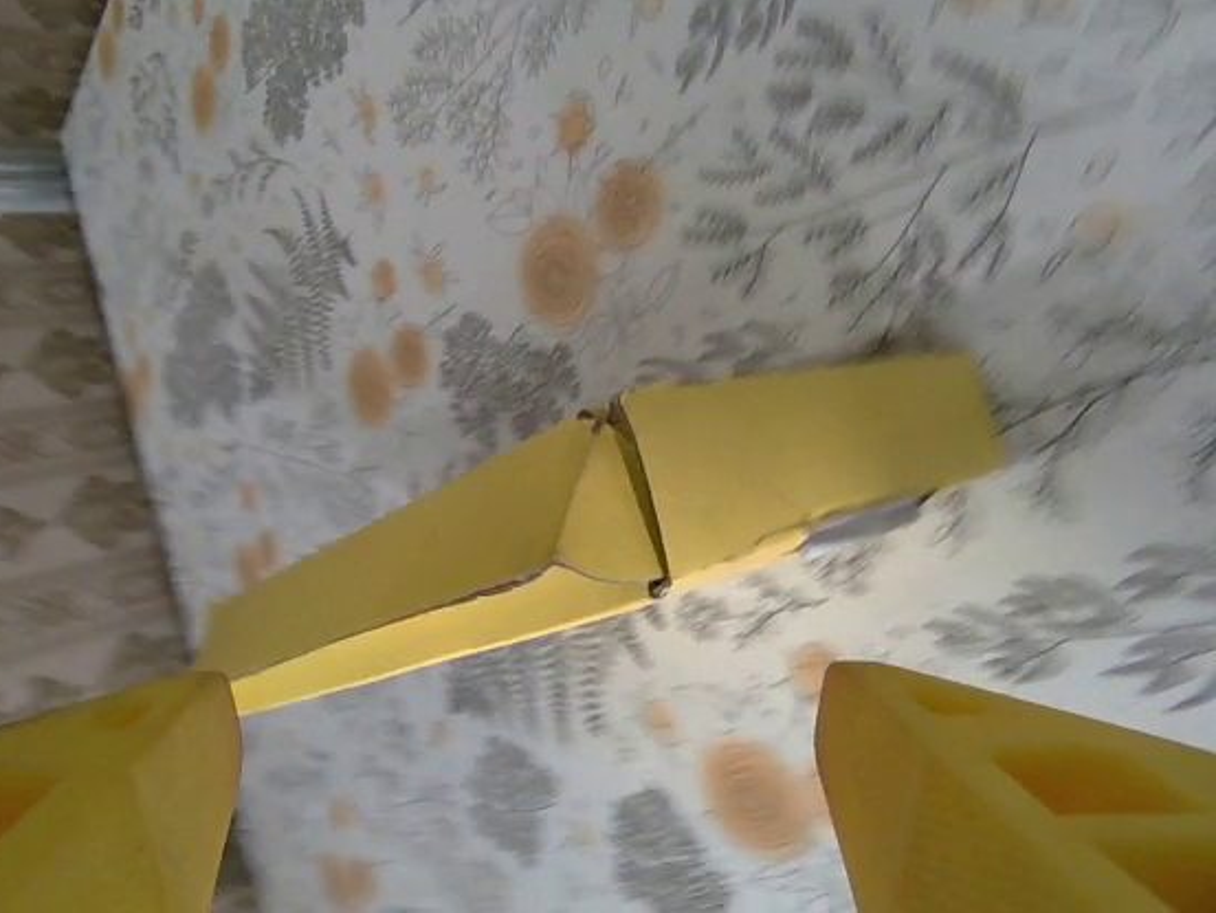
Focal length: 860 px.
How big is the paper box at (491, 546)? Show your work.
True span: about 22.8 cm
Edges: (206, 640), (982, 386)
Span in pixels = sqrt((982 - 206)^2 + (640 - 386)^2) = 817 px
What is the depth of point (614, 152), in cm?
29.4
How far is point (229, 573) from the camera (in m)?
0.598
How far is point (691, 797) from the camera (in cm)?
30.6
